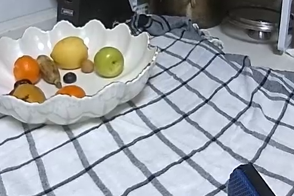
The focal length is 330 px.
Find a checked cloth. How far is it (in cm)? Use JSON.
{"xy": [106, 190], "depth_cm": 33.2}
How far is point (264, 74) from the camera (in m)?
0.51
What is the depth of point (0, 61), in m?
0.54
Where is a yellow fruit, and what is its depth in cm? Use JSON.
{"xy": [69, 52], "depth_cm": 55.3}
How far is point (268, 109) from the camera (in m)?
0.44
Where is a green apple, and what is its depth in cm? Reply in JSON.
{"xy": [109, 60], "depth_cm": 52.1}
